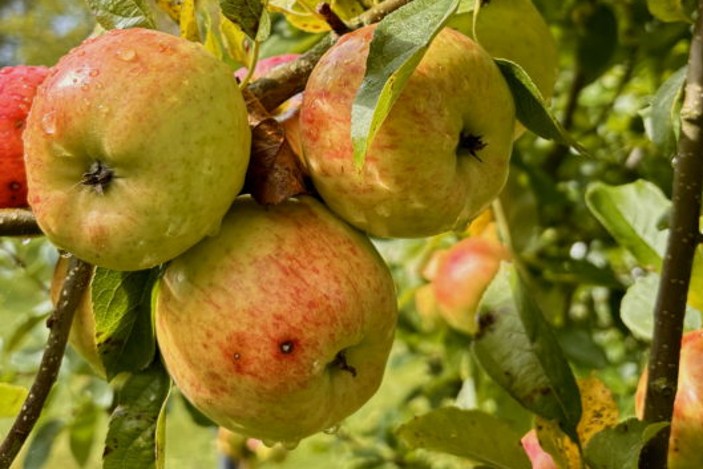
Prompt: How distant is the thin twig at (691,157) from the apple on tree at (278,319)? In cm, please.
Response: 16.0 cm

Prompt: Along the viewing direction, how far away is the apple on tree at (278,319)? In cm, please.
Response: 39.9 cm

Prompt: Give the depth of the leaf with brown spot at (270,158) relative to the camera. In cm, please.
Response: 41.2 cm

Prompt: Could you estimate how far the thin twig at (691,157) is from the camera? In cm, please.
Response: 46.2 cm

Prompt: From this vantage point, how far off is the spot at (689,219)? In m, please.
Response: 0.455 m

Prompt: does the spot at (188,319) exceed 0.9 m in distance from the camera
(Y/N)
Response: N

